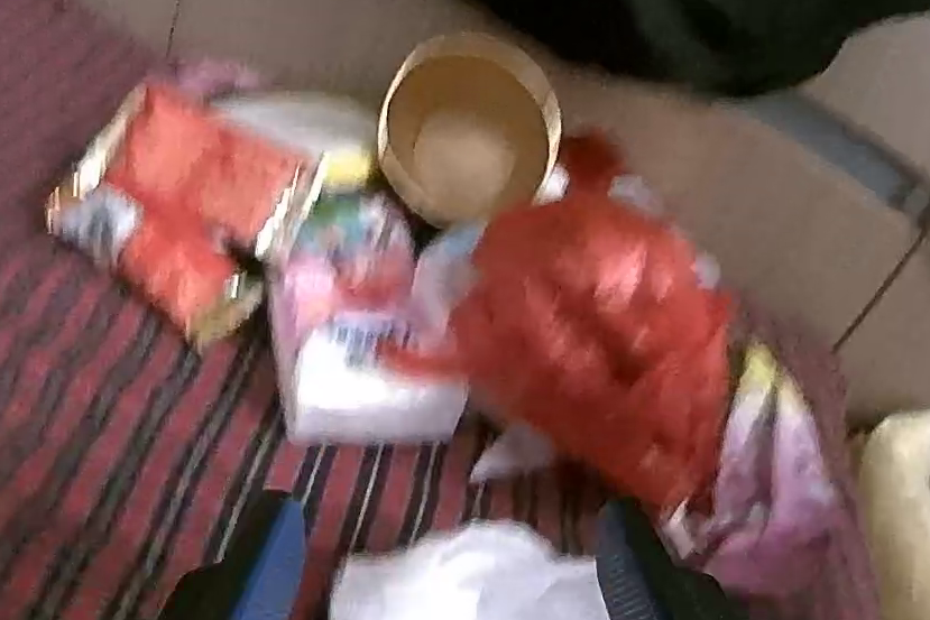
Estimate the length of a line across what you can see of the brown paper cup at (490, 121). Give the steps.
Real size ≈ 7.2 cm
Opposite edges: (375, 145), (559, 108)
Size in the image = sqrt((559 - 375)^2 + (145 - 108)^2) = 188 px
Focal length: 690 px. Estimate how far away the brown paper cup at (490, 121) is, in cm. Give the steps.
Distance from the camera = focal length * real size / size in the image = 690 * 7.2 / 188 = 26.4 cm
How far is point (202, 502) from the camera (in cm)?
17.1
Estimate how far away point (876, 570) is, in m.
0.27
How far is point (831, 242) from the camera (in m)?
0.35
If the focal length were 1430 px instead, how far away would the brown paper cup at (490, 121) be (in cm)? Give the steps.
Distance from the camera = focal length * real size / size in the image = 1430 * 7.2 / 188 = 54.8 cm
